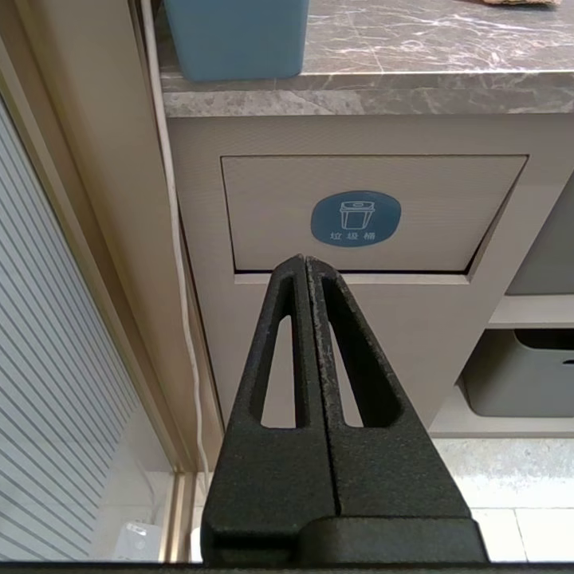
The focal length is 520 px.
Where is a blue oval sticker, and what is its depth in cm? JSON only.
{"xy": [357, 216], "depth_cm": 58.2}
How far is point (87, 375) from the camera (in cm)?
52.3
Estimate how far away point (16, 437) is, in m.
0.395
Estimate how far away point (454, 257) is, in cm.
63.7
